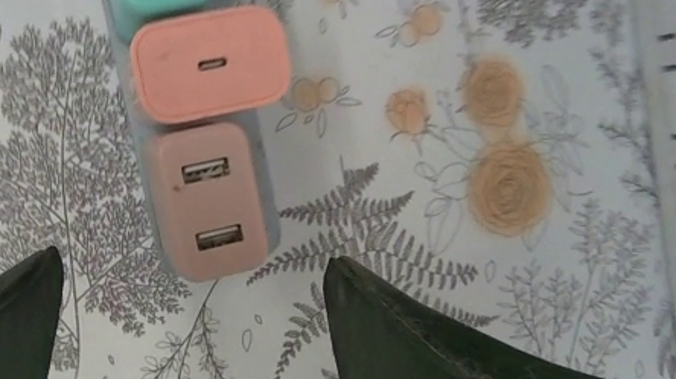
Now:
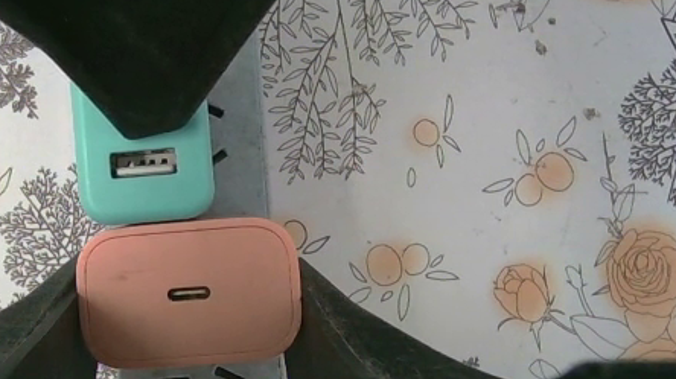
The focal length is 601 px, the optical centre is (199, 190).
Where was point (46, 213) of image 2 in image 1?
[34, 65]
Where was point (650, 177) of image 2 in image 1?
[492, 23]
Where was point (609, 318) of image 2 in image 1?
[468, 129]
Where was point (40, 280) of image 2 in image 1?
[33, 120]
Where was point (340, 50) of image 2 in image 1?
out of view
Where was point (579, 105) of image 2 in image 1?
out of view
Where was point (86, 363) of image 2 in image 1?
on the gripper
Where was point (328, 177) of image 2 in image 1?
hidden
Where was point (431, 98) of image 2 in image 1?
out of view
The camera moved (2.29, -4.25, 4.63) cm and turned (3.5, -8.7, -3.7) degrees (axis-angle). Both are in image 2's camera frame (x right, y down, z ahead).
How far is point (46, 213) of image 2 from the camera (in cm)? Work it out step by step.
In image 1: (34, 65)
Lens distortion: small
With the camera's turn undone = (34, 65) rotated by (-3.5, 8.7, 3.7) degrees = (137, 99)
Disparity in y = 99 − 213 = -114 px
Pixels from centre = 99 − 190 = -91 px
Depth = (focal length × move down − pixels from centre × move ahead) / disparity = (601 × (-4.25) − (-91) × 4.63) / (-114) = (-2554.25 − (-421.33)) / (-114) = -2132.92 / (-114) = 18.7 cm
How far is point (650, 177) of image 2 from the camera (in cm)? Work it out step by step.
In image 1: (492, 23)
Lens distortion: small
With the camera's turn undone = (492, 23) rotated by (-3.5, 8.7, 3.7) degrees = (620, 72)
Disparity in y = 72 − 177 = -105 px
Pixels from centre = 72 − 190 = -118 px
Depth = (focal length × move down − pixels from centre × move ahead) / disparity = (601 × (-4.25) − (-118) × 4.63) / (-105) = (-2554.25 − (-546.34)) / (-105) = -2007.91 / (-105) = 19.1 cm
